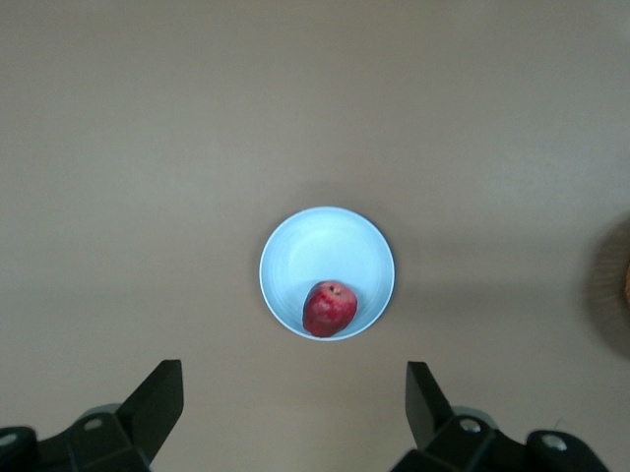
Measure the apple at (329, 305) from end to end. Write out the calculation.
Real span: about 8.4 cm
Edge pixels: (315, 335), (341, 284)
Apparent span = sqrt((341 - 315)^2 + (335 - 284)^2) = 57 px
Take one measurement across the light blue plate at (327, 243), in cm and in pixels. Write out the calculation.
Real span: about 19.8 cm
Edge pixels: (260, 273), (394, 273)
Apparent span = 394 - 260 = 134 px
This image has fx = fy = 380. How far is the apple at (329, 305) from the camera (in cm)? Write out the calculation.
Depth = focal length * real span / apparent span = 380 * 8.4 / 57 = 56.0 cm
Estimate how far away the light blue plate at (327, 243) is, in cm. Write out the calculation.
Depth = focal length * real span / apparent span = 380 * 19.8 / 134 = 56.1 cm
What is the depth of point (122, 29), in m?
0.572
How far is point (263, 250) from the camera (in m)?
0.563
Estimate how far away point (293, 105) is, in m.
0.570
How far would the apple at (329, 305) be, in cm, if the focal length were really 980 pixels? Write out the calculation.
Depth = focal length * real span / apparent span = 980 * 8.4 / 57 = 144.4 cm
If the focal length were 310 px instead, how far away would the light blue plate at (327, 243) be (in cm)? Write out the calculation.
Depth = focal length * real span / apparent span = 310 * 19.8 / 134 = 45.8 cm
